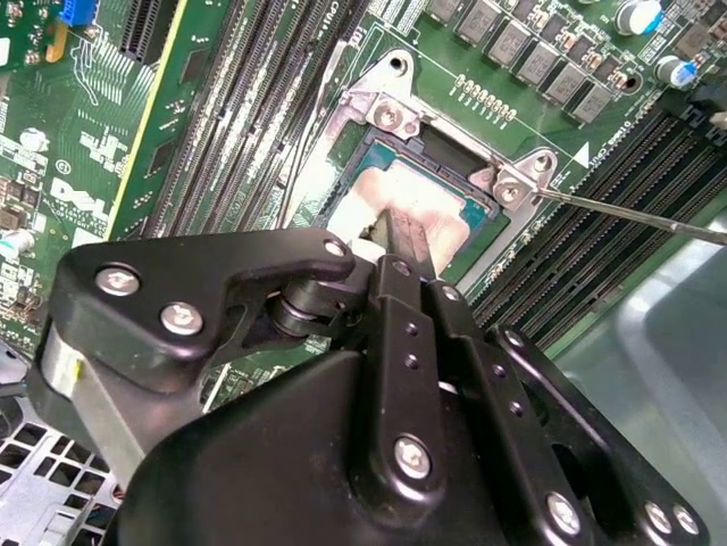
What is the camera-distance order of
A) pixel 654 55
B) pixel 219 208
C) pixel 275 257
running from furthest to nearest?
pixel 219 208
pixel 654 55
pixel 275 257

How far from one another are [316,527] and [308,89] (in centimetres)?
12.0

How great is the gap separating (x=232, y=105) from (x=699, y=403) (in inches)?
6.65

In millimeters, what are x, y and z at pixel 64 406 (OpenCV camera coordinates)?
(-52, 24, 77)

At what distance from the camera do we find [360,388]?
3.21 inches

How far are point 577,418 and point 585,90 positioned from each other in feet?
0.300

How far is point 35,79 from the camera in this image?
0.464 feet

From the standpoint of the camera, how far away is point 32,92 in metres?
0.144

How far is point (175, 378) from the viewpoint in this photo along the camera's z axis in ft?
0.230

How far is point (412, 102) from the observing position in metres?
0.137

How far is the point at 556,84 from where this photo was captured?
0.129 m

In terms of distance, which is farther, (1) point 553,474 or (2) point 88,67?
(2) point 88,67

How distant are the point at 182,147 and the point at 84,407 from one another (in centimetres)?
9.8

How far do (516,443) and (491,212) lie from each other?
9.1cm

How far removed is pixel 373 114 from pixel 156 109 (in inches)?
2.41

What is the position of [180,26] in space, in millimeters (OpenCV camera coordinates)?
(-42, -56, 104)

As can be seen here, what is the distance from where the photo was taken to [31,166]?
158 mm

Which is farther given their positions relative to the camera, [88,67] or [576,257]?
[576,257]

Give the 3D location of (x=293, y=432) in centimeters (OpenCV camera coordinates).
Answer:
(-1.0, 2.4, 6.7)

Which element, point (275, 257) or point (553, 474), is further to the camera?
point (275, 257)

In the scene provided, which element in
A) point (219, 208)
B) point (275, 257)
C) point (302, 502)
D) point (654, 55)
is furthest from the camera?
point (219, 208)

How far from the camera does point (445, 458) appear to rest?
0.067 metres

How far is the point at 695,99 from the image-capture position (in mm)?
122
